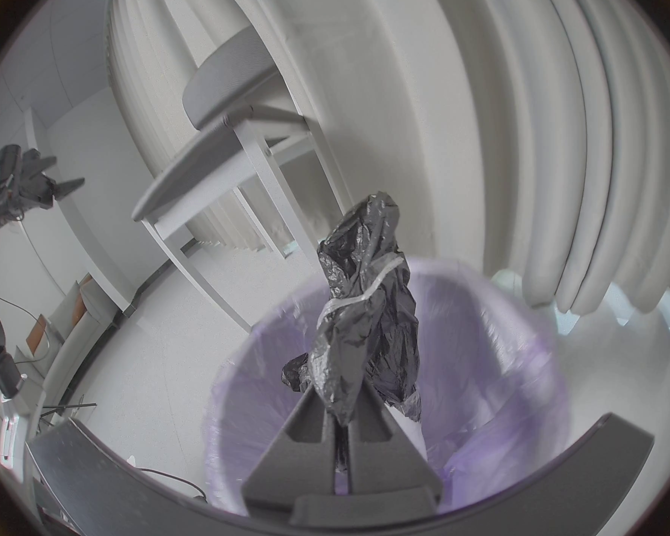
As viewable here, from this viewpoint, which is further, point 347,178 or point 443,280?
point 347,178

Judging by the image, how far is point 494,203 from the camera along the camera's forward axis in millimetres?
231

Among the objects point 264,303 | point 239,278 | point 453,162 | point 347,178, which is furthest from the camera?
point 239,278

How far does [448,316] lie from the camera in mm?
132

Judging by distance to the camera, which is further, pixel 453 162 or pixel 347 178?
pixel 347 178

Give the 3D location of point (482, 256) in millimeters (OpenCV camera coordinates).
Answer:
(247, -20, 277)

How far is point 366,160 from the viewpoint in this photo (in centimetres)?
31.6

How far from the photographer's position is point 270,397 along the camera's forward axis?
0.155 metres

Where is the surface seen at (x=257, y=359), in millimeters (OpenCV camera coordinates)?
(-73, 86, 168)

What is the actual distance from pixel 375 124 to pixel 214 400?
41.7cm

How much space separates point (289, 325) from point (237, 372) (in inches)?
2.63

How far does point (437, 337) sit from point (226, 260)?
1.354 m

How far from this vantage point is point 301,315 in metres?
0.192

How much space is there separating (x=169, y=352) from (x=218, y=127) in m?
0.938

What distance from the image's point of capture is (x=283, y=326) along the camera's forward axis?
0.616ft

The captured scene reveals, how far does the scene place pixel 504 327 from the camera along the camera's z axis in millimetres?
87

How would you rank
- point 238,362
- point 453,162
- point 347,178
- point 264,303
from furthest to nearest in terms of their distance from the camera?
point 264,303, point 347,178, point 453,162, point 238,362

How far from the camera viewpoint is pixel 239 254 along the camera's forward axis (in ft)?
3.914

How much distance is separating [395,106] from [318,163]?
14.89 inches

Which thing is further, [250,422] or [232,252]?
[232,252]

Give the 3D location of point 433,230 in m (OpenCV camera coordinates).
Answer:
(0.217, -0.084, 0.399)

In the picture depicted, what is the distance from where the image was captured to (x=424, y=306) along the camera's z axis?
0.148m

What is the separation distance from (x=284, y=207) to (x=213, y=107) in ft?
1.764
